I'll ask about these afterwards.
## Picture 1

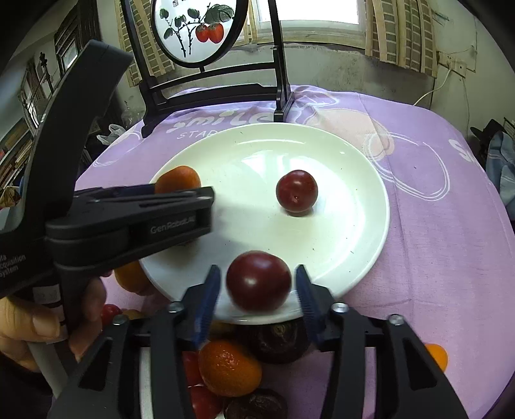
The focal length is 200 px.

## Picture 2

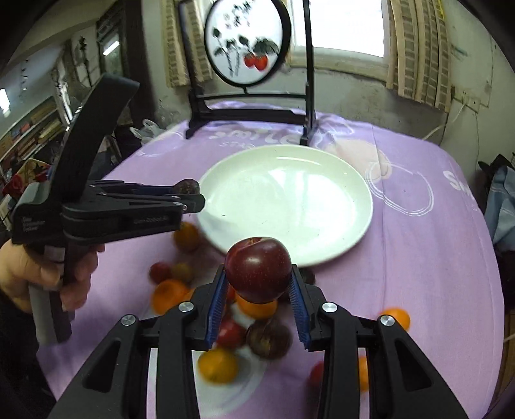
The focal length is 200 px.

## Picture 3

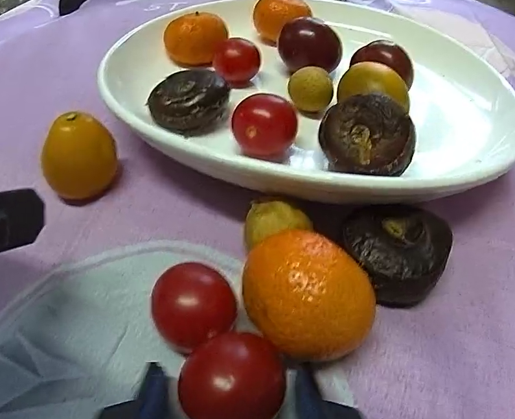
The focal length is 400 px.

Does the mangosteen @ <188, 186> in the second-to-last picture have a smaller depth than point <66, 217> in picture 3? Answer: No.
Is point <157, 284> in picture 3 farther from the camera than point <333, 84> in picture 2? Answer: No.
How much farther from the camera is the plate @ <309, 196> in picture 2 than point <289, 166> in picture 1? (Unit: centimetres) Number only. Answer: 6.2
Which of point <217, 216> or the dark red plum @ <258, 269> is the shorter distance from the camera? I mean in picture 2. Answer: dark red plum @ <258, 269>
